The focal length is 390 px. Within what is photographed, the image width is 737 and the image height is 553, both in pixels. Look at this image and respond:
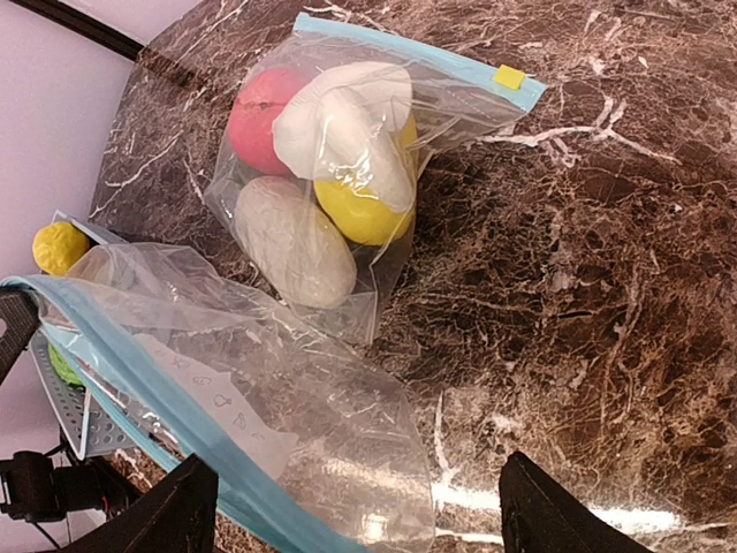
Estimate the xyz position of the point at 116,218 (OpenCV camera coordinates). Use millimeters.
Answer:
(-338, -83, 479)

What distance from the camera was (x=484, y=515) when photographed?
0.602 feet

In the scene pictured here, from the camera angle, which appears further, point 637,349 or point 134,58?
point 134,58

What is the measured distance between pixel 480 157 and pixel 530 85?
0.243 feet

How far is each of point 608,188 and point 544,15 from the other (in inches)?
5.31

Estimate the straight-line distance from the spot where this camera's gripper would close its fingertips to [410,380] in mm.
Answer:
132

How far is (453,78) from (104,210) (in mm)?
554

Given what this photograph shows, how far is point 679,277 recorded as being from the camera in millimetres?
152

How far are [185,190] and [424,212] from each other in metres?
0.27

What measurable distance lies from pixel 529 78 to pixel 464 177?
0.271 feet

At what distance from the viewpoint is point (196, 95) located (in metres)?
0.42

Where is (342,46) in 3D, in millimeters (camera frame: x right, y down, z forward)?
(-10, -148, 224)

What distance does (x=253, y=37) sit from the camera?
377mm

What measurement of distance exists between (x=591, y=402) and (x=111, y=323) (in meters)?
0.21

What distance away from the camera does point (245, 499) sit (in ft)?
0.29

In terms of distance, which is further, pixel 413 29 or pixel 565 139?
pixel 413 29

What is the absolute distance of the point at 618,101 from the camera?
17.9 cm

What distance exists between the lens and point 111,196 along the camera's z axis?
0.51m

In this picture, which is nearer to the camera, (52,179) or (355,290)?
(355,290)

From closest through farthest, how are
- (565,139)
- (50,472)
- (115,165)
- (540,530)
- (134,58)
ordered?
(540,530), (565,139), (50,472), (115,165), (134,58)

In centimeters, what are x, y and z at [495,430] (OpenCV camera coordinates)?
(7.3, 8.1, 19.1)

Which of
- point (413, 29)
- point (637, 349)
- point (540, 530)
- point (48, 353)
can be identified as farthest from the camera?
point (48, 353)

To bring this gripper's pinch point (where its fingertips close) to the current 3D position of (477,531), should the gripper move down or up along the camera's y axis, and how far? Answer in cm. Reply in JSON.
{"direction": "down", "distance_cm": 9.1}

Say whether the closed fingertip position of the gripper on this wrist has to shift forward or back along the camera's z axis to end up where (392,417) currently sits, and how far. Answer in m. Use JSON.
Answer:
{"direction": "forward", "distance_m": 0.117}

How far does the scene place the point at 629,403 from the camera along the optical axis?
157 mm

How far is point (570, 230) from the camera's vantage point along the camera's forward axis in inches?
7.38

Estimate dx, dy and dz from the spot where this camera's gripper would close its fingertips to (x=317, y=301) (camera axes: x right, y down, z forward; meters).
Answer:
(-0.022, -0.039, 0.113)
